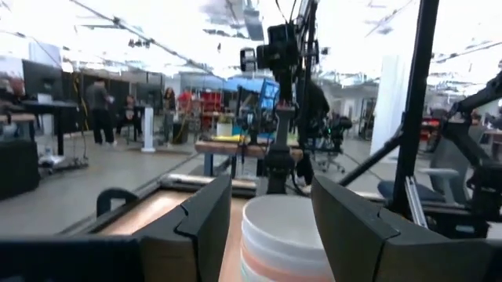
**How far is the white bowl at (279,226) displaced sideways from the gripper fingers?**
29 millimetres to the right

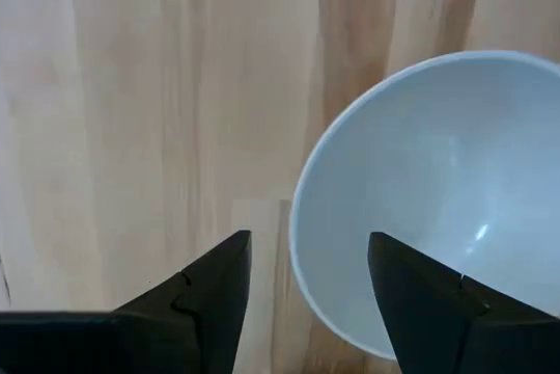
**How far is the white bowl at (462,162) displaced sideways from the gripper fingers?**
91 millimetres to the right

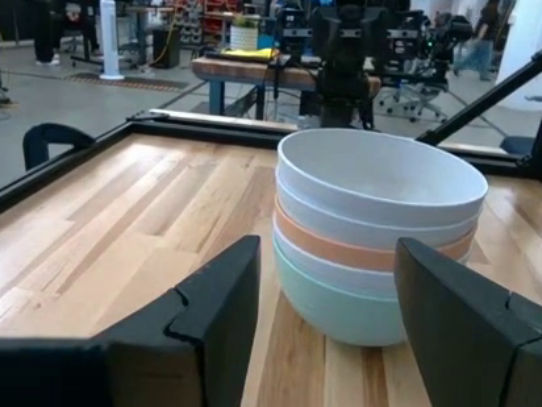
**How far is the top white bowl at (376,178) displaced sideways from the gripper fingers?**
58 millimetres to the right

